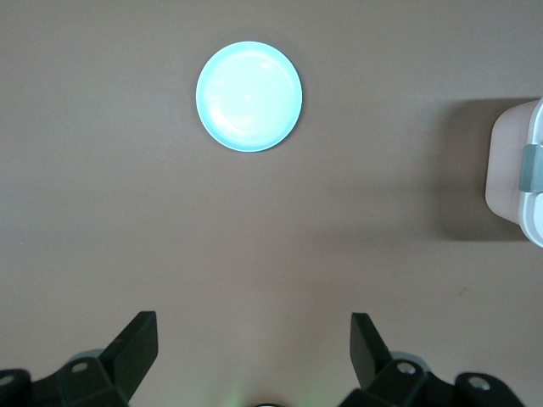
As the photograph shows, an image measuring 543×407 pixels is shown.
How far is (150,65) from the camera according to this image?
58.6 centimetres

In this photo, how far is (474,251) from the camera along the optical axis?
62.3 cm

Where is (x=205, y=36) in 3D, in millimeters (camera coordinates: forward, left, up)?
(573, 120, 299)

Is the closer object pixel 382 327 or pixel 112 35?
pixel 112 35

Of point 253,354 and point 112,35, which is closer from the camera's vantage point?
point 112,35

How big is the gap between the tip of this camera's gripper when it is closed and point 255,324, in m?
0.537

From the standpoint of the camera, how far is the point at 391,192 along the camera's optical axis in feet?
1.998

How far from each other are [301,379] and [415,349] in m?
0.242

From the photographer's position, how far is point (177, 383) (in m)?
0.704

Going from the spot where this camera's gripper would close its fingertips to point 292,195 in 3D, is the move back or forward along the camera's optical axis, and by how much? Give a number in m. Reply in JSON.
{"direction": "forward", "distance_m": 0.454}

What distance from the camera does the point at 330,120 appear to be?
590mm

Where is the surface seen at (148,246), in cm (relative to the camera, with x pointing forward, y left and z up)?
(64.9, 24.9, -7.7)

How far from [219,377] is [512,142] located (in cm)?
69.8

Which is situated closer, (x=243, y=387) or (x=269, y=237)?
(x=269, y=237)

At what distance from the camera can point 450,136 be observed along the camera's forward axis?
0.586 meters

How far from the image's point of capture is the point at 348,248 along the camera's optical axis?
2.074ft

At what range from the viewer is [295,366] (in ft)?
2.245

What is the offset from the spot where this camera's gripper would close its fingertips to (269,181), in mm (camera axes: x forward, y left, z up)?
(451, -1, 109)

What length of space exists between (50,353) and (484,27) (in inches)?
41.48

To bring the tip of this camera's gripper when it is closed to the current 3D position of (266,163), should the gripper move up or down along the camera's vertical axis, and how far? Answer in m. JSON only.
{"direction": "up", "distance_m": 0.144}

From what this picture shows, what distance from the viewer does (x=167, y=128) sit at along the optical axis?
605mm

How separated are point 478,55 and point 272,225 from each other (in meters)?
0.466

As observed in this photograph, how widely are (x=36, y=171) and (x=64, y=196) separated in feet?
0.224

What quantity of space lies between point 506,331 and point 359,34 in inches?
25.11

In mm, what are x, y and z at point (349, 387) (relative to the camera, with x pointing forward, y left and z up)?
(688, -158, -379)
